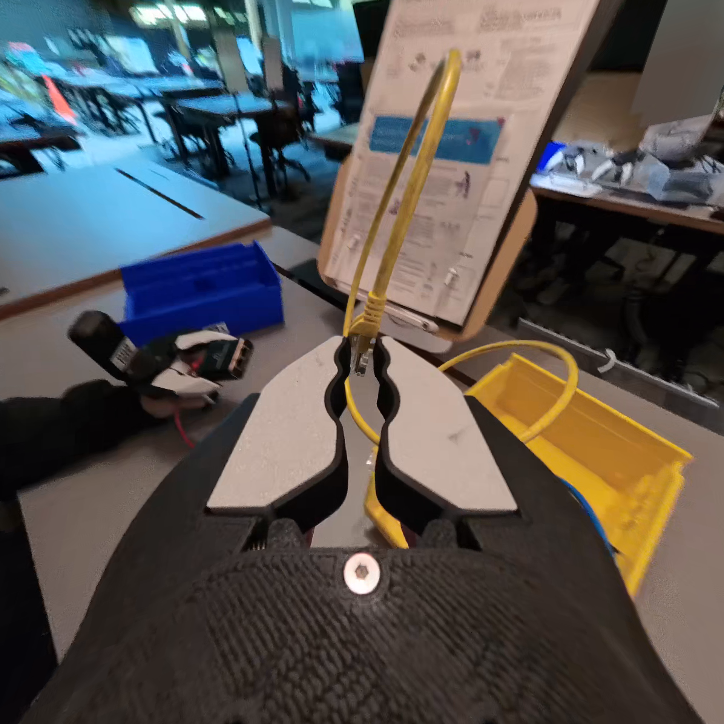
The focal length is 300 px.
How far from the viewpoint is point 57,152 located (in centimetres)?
290.5

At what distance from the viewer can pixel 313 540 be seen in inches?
14.38

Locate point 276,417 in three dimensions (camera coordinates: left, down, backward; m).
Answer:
(0.024, 0.016, -0.086)

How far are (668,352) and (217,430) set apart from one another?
2.145m

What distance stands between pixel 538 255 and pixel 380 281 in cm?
243.0

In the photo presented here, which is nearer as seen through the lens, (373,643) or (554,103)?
(373,643)

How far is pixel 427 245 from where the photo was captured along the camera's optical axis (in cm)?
47.8

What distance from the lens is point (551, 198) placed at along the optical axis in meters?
1.401

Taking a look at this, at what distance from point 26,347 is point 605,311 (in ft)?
8.324

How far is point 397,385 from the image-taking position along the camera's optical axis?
0.098m

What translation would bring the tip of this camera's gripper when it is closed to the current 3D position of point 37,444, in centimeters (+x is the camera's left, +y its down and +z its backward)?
(42.2, 11.6, -25.1)

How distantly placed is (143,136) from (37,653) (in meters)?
6.394

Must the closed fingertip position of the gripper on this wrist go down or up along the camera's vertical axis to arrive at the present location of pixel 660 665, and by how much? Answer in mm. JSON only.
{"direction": "down", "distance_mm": 52}

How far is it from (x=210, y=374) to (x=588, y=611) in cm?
39.1

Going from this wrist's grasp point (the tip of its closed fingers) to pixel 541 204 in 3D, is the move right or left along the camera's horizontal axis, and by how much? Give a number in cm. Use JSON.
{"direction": "right", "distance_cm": 85.8}

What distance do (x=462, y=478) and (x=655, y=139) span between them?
198.1cm

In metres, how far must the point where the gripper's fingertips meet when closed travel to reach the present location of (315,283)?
0.663

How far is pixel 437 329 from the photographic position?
1.607ft

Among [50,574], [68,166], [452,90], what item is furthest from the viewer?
[68,166]

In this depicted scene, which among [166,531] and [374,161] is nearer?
[166,531]

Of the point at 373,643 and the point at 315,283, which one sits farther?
the point at 315,283

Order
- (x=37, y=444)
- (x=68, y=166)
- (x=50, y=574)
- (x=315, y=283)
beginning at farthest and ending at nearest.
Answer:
(x=68, y=166) → (x=315, y=283) → (x=37, y=444) → (x=50, y=574)

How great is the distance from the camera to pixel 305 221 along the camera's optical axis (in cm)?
288.4

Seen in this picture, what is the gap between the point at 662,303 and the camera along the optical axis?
154.6cm

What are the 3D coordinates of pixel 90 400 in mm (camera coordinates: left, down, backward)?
(370, 52, -414)

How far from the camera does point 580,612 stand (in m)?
0.048

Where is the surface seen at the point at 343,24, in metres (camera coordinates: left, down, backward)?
(0.288, -5.310, -4.782)
